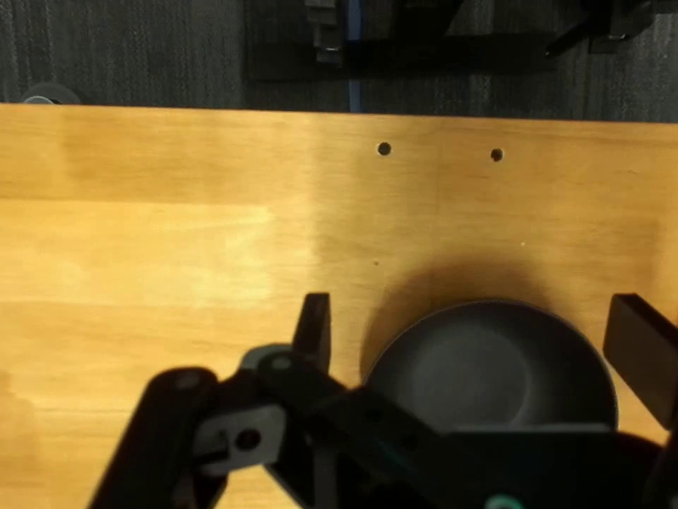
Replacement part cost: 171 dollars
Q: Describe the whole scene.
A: A dark, round bowl sits on a light wooden tabletop, with the dark parts of a gripper reaching in from the bottom and right. Two small dark holes are visible in the tabletop near its far edge. Beyond the table is a dark grey floor with some black equipment on it.
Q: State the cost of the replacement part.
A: The replacement part costs 171 dollars.
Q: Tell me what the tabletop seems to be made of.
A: Light-coloured wood.
Q: What's the as-the-crow-flies distance from point (655, 338) to the black bowl near (472, 367) (centimetres)?
A: 27.1 cm
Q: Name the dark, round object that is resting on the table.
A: It is a bowl.
